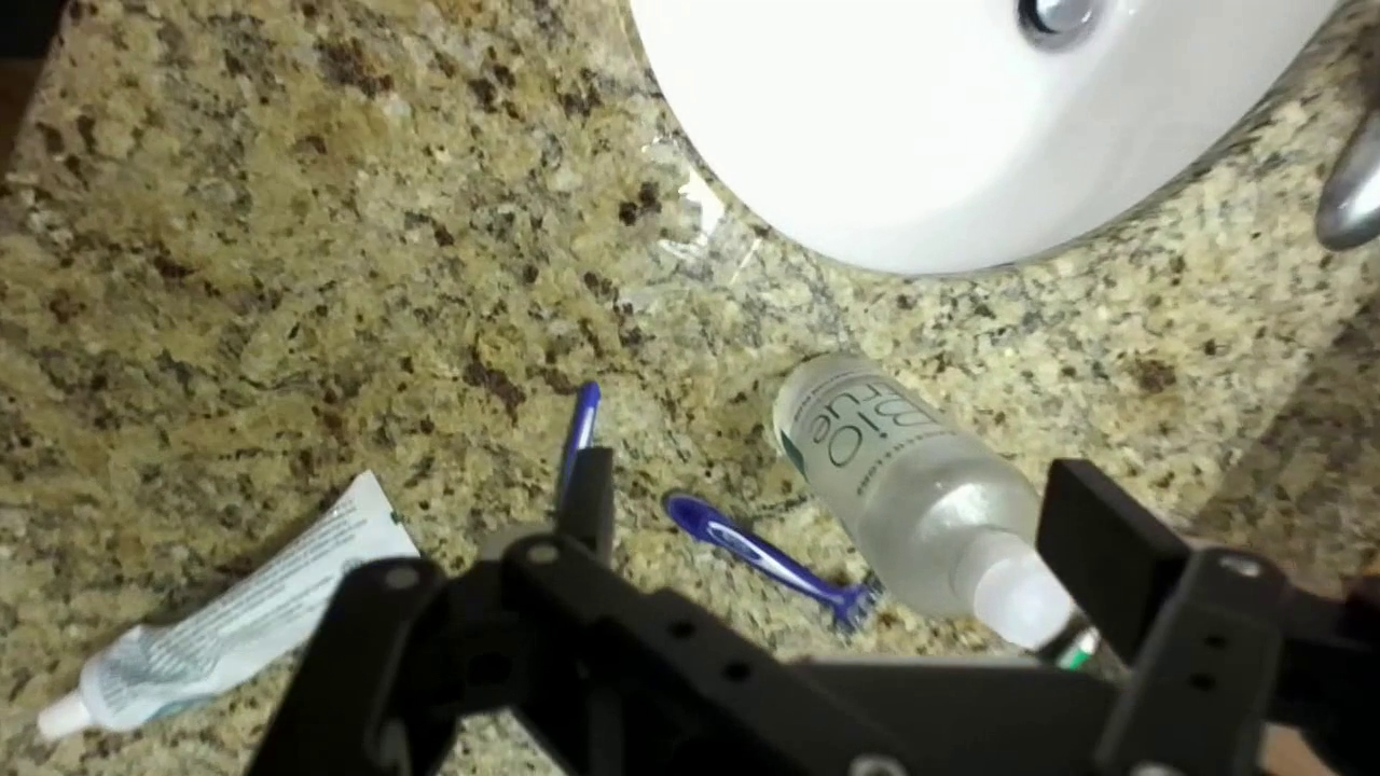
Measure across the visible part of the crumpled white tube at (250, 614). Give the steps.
Physical span ≈ 16.9 cm
Edge pixels: (76, 732), (395, 518)
Span in pixels = √((395 - 76)² + (732 - 518)²) = 384 px
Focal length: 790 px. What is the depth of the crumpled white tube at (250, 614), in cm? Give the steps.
Depth = focal length · physical span / span in pixels = 790 · 16.9 / 384 = 34.8 cm
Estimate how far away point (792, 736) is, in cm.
7.3
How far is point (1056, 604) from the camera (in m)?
0.23
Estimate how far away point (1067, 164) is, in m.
0.39
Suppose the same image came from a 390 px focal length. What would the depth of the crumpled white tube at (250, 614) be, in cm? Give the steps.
Depth = focal length · physical span / span in pixels = 390 · 16.9 / 384 = 17.2 cm
